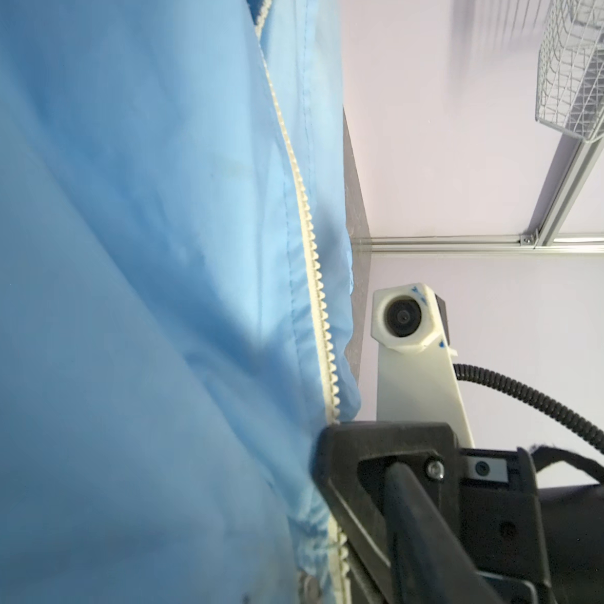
Q1. What horizontal-and-vertical displacement aligns the gripper with the cream zipper teeth near (330, 419) in mm? A rough figure will do. Say it as you would aloud.
A1. seven millimetres right and zero millimetres up

Q2. Would the gripper still be short of the cream zipper teeth near (330, 419) after advancing 14 millimetres in the direction it points? True or false?
A2. true

